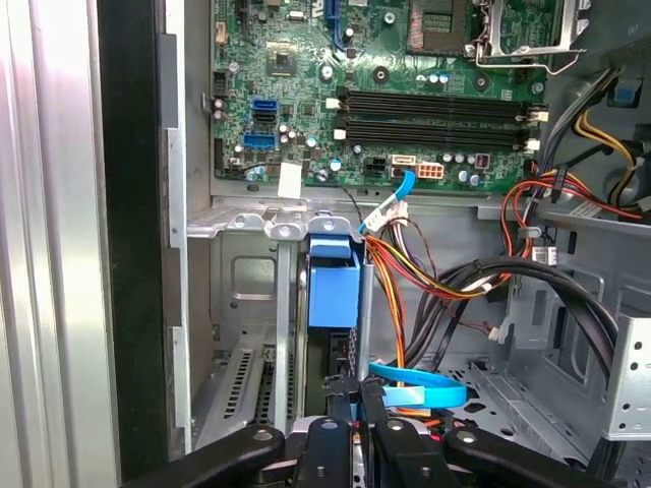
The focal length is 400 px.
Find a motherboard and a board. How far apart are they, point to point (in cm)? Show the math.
Motherboard: pixel (360, 92), depth: about 29.3 cm
Board: pixel (249, 70), depth: about 29.2 cm
Gap in the image plane: about 8.2 cm
Depth gap = 29.3 - 29.2 = 0.1 cm
Distance = sqrt(gap in the image plane^2 + depth gap^2) = sqrt(8.2^2 + 0.1^2) = 8.2 cm
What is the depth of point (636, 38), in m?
0.236
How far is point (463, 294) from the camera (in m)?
0.273
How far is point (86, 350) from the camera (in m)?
0.339
